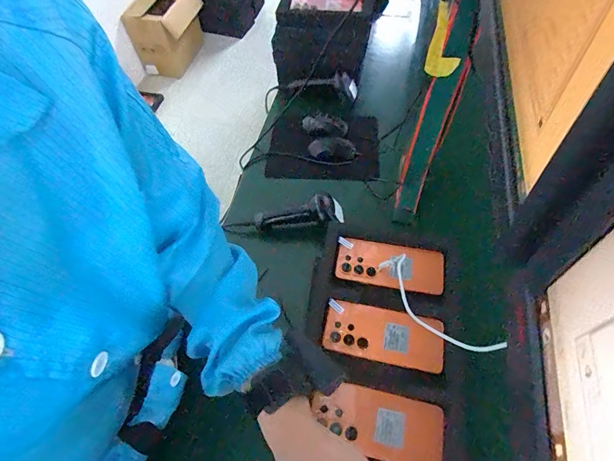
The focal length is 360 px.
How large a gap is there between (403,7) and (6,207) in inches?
52.66

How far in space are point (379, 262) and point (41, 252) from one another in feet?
1.491

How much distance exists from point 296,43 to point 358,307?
2.231 feet

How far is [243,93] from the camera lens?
2209 millimetres

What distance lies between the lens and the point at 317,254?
2.175 ft

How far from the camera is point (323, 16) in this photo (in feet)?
2.719

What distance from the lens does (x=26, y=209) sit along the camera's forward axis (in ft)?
0.670

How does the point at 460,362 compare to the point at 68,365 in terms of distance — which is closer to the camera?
the point at 68,365

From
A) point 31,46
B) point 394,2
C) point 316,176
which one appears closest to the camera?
point 31,46

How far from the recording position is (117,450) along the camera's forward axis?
405 millimetres

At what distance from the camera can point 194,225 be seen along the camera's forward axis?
34.6 cm

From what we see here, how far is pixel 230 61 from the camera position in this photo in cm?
220.1

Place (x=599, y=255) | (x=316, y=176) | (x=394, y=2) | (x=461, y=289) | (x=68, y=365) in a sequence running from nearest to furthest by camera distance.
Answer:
(x=599, y=255) → (x=68, y=365) → (x=461, y=289) → (x=316, y=176) → (x=394, y=2)

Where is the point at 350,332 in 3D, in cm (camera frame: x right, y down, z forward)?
(6.3, 15.0, 52.4)

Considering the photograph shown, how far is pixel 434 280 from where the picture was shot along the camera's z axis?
55.9 centimetres

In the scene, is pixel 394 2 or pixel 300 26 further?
pixel 394 2

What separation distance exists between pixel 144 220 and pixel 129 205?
21 millimetres

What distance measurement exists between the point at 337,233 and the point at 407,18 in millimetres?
861

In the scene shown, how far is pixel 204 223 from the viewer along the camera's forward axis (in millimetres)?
358

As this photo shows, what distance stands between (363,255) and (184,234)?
32.4cm

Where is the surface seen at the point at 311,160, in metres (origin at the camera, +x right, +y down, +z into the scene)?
(0.009, -0.161, 0.819)

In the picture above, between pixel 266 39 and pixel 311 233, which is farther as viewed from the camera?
pixel 266 39

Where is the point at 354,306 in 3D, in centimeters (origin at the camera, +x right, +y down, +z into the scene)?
(7.3, 11.7, 54.5)
